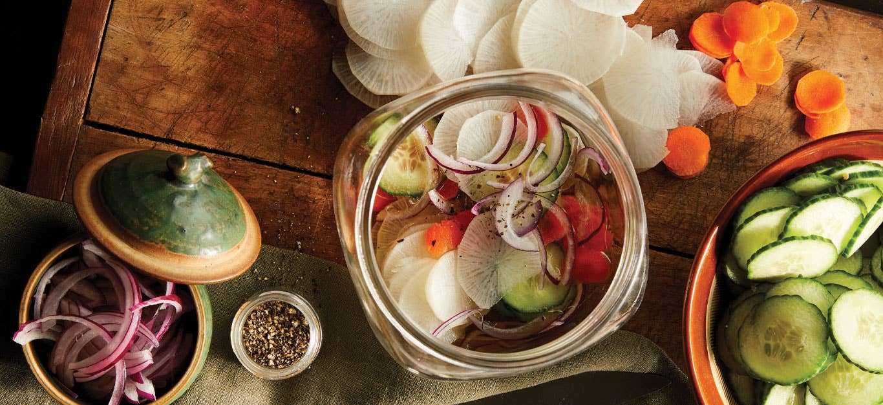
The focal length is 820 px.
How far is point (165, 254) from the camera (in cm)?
39.3
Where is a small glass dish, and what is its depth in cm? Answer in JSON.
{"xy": [306, 316], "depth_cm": 45.9}
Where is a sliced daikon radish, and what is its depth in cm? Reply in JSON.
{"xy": [644, 84], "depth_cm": 44.1}
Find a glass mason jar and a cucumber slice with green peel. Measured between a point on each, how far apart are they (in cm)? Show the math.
Glass mason jar: pixel (361, 223), depth ~ 37.6 cm
Cucumber slice with green peel: pixel (784, 340), depth ~ 39.4 cm
Gap in the image plane ~ 21.1 cm
Depth gap = 39.4 - 37.6 = 1.8 cm
Distance = sqrt(gap in the image plane**2 + depth gap**2) = sqrt(21.1**2 + 1.8**2) = 21.2 cm
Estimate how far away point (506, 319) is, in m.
0.403
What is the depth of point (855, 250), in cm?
41.8
